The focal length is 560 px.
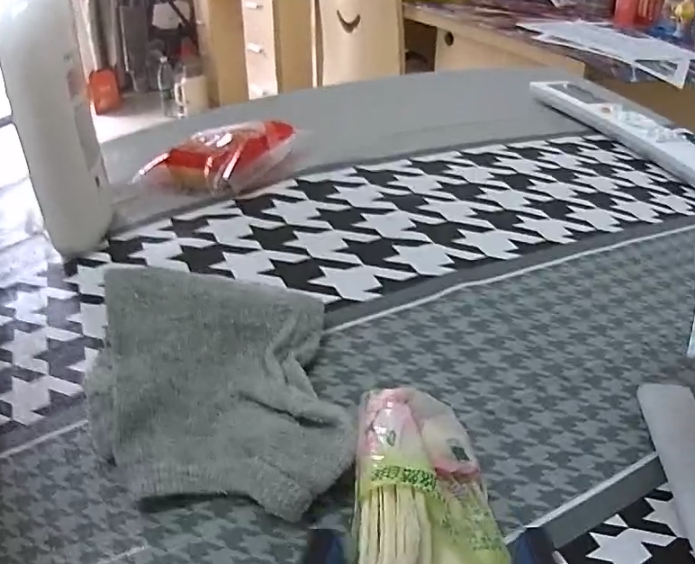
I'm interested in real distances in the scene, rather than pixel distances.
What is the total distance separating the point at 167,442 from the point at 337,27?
1162mm

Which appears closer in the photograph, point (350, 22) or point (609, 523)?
point (609, 523)

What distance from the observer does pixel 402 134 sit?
0.371 meters

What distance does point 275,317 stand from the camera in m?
0.191

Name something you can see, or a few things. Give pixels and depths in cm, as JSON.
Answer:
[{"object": "grey towel", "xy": [216, 397], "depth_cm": 17.3}, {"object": "tall white pump bottle", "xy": [47, 109], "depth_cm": 22.6}, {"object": "worktop", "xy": [440, 223], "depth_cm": 27.4}, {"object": "red snack packet", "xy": [216, 154], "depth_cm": 30.4}, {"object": "green tissue pack", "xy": [422, 548], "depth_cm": 10.0}]

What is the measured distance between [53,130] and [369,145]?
0.197 m

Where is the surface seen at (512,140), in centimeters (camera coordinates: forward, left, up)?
(36.7, -11.0, 10.2)

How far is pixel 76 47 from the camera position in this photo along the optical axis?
239mm

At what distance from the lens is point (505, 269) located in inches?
9.54

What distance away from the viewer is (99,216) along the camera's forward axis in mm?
276

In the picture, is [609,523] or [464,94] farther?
[464,94]

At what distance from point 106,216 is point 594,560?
0.279m

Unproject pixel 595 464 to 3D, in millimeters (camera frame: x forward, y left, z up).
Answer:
(157, -79, -57)

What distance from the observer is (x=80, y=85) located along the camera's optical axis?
0.815 ft

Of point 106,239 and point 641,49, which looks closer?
point 106,239

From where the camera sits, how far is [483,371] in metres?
0.193

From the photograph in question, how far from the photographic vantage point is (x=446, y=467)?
0.397 ft

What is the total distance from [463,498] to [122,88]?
3512 millimetres
